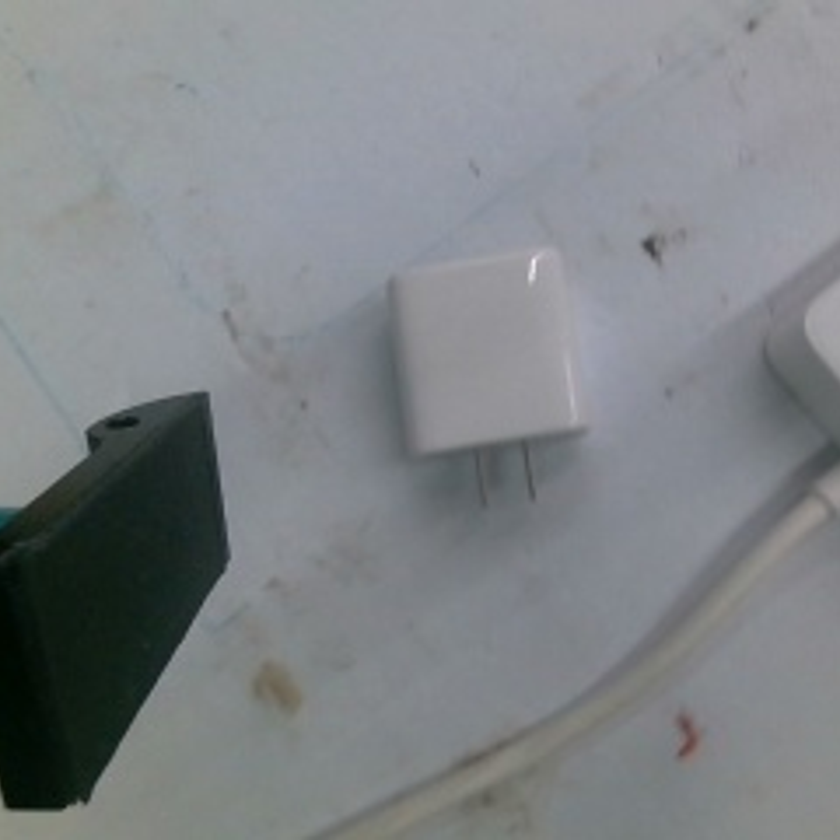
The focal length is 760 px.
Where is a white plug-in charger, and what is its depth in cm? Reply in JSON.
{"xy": [481, 309], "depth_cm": 19.6}
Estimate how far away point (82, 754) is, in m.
0.07
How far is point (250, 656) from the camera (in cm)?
21.3
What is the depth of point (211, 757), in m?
0.21
